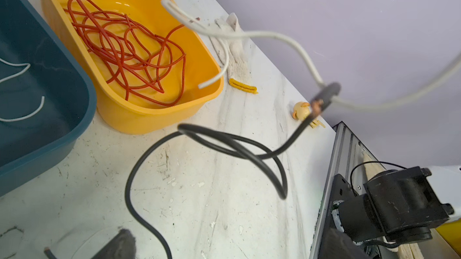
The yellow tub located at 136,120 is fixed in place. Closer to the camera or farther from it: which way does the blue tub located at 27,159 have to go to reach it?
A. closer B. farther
B. farther
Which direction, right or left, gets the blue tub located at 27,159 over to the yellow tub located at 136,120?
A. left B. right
B. right
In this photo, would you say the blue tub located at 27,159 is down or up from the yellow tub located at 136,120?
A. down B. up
A. down
